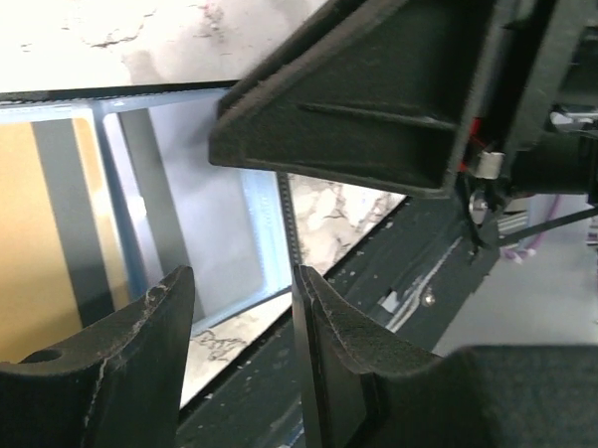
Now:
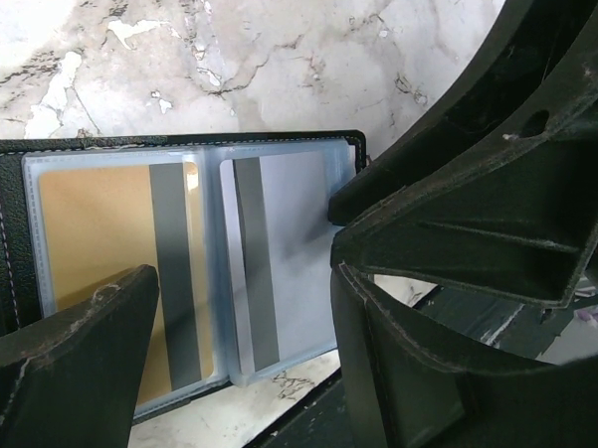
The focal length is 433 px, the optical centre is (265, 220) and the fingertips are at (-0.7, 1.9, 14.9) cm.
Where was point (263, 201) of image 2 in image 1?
[158, 150]
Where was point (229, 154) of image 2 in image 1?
[123, 107]
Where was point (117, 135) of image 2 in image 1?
out of view
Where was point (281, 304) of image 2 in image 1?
[192, 244]
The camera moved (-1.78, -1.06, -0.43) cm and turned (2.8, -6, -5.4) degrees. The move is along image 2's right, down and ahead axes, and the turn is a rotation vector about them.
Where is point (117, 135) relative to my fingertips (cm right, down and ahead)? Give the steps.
Same point in image 1: out of view, so can't triangulate
Estimated depth ≈ 14.6 cm
Right of the camera = (x − centre x) × depth / focal length = (117 − 265) × 14.6 / 433 = -5.0 cm
Down from the camera = (y − centre y) × depth / focal length = (135 − 220) × 14.6 / 433 = -2.9 cm
From the fingertips = (right, down, depth) − fingertips = (-5.0, -2.9, 14.6) − (-0.7, 1.9, 14.9) = (-4.3, -4.8, -0.3) cm
Is that point where the fingertips would close? no
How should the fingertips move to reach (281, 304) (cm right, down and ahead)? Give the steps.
Same point in image 1: (192, 244)
Lens distortion: small
Corrected for the turn = (192, 244) rotated by (-2.8, 6, 5.4) degrees = (235, 260)
Parallax in x = 235 − 281 = -46 px
Pixels from centre = 235 − 265 = -30 px
Depth = (focal length × move right − pixels from centre × move ahead) / parallax = (433 × (-1.78) − (-30) × (-0.43)) / (-46) = (-770.74 − 12.9) / (-46) = -783.64 / (-46) = 17.0 cm
Right of the camera = (x − centre x) × depth / focal length = (281 − 265) × 17.0 / 433 = 0.6 cm
Down from the camera = (y − centre y) × depth / focal length = (304 − 220) × 17.0 / 433 = 3.3 cm
From the fingertips = (right, down, depth) − fingertips = (0.6, 3.3, 17.0) − (-0.7, 1.9, 14.9) = (1.3, 1.4, 2.1) cm
Is that point where the fingertips would close? no
